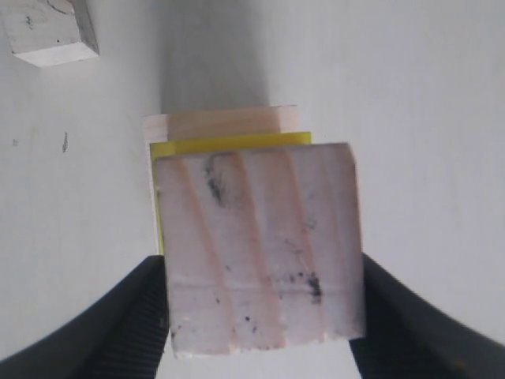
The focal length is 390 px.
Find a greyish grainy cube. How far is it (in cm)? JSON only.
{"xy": [260, 249], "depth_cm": 10.2}
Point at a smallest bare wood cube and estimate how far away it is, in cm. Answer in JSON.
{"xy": [46, 30], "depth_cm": 24.1}
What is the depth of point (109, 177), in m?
0.286
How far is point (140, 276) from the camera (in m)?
0.098
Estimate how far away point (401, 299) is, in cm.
9.0
